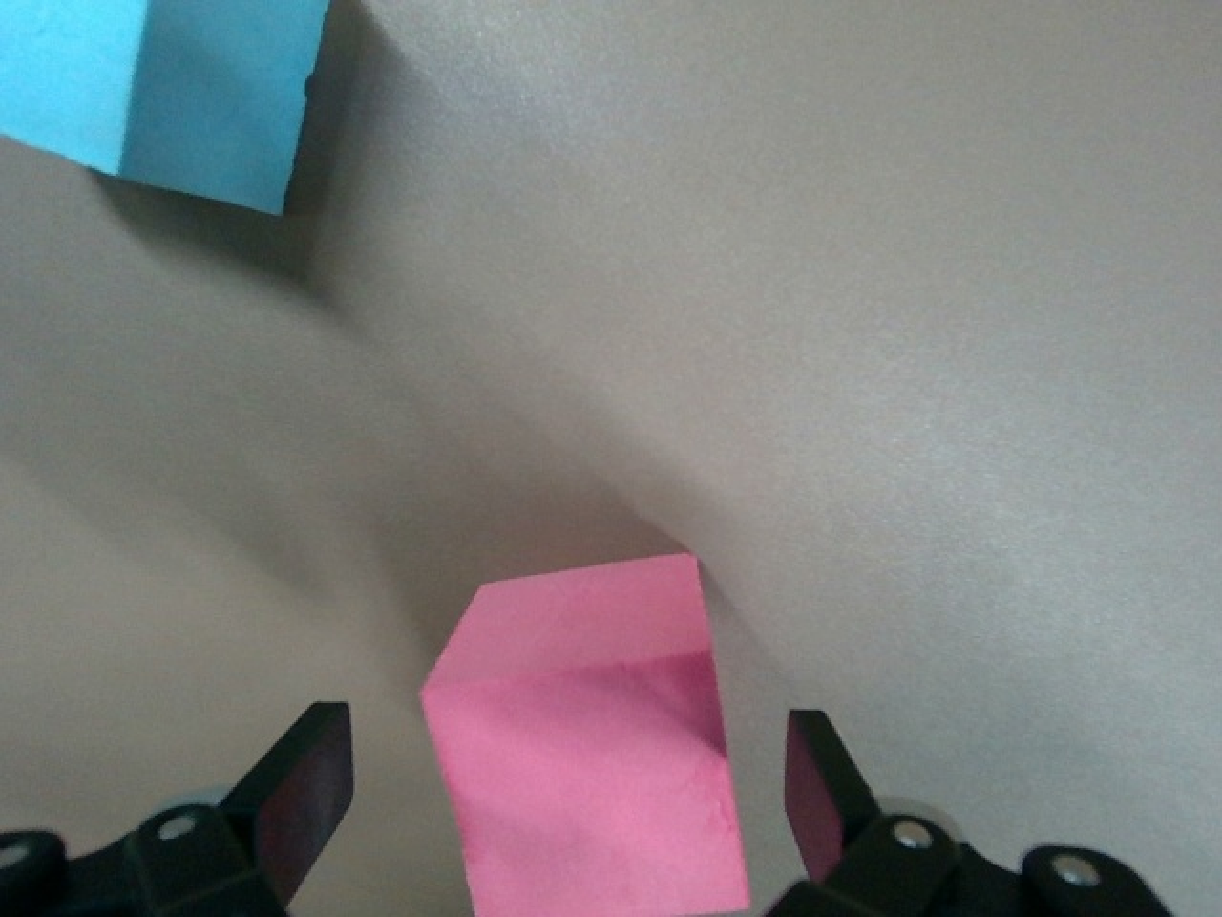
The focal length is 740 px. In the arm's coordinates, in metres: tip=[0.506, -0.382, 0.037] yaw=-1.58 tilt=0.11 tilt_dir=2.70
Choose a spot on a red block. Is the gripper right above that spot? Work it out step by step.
Red block: pixel (594, 755)
Where the gripper would land: (570, 746)
Offset right in the image ≈ 0.007 m
Offset up in the image ≈ 0.008 m
Image right, in the arm's axes = (cos(yaw), sin(yaw)) = (cos(-1.58), sin(-1.58)) = (-0.009, -1.000)
Image up, in the arm's axes = (-sin(yaw), cos(yaw)) = (1.000, -0.009)
Move = offset right · image right + offset up · image up = 0.007 · (-0.009, -1.000) + 0.008 · (1.000, -0.009) = (0.008, -0.007) m
Target = tip + move = (0.506, -0.382) + (0.008, -0.007) = (0.514, -0.389) m
Length of the move = √(0.008² + (-0.007)²) = 0.011 m
Lined up (within 0.02 m)? 0.011 < 0.02, so yes
